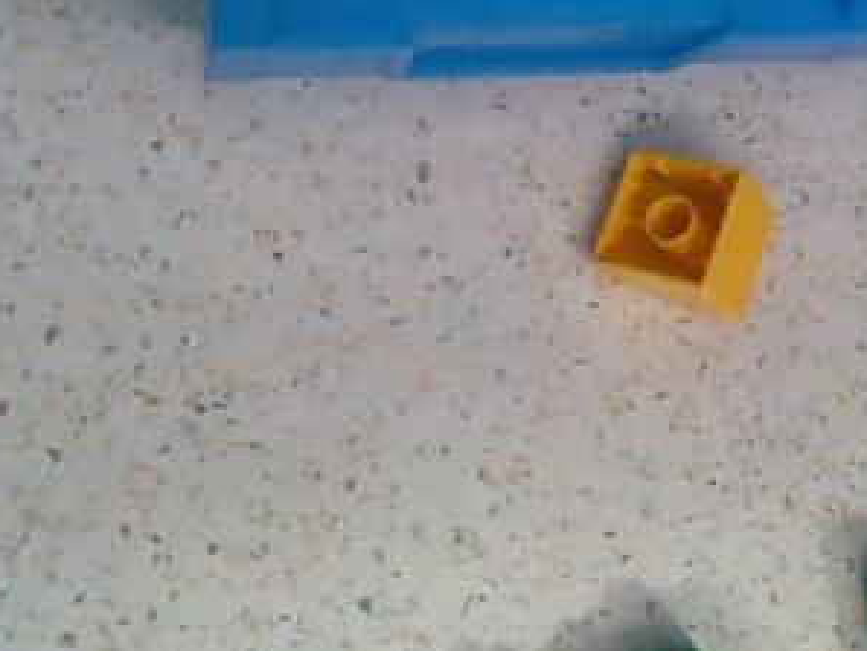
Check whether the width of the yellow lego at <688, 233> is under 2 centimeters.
No
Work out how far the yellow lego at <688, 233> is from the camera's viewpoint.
I'd estimate 27.7 centimeters.
